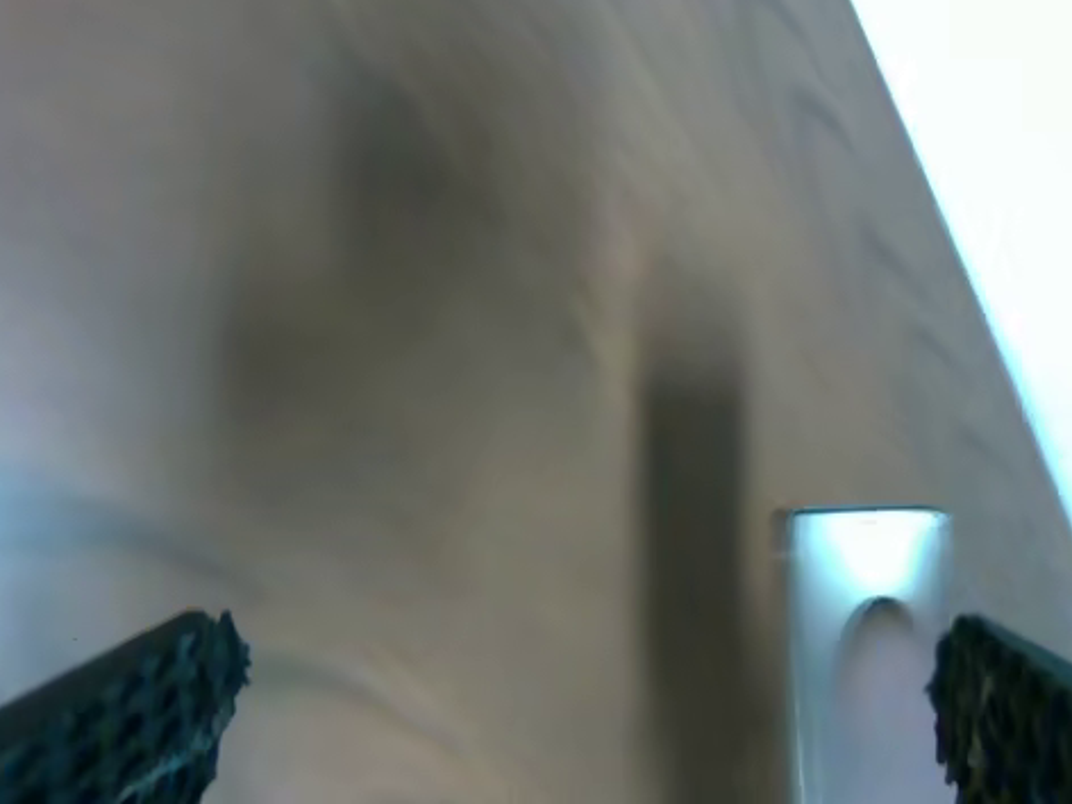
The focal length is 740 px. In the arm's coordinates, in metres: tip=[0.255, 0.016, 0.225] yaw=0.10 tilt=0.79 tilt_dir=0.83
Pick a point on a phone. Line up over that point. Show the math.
Phone: pixel (859, 634)
Where the gripper would land: (218, 497)
Offset right in the image: about 0.148 m
Offset up in the image: about -0.035 m
Image right, in the arm's axes = (cos(yaw), sin(yaw)) = (cos(0.10), sin(0.10)) = (0.995, 0.100)
Image up, in the arm's axes = (-sin(yaw), cos(yaw)) = (-0.100, 0.995)
Move = offset right * image right + offset up * image up = 0.148 * (0.995, 0.100) + (-0.035) * (-0.100, 0.995) = (0.151, -0.020) m
New position = tip + move = (0.255, 0.016) + (0.151, -0.020) = (0.406, -0.004) m
Distance to move = sqrt(0.151^2 + (-0.020)^2) = 0.152 m
Lined up before moving (within 0.02 m)? 0.152 >= 0.02, so no
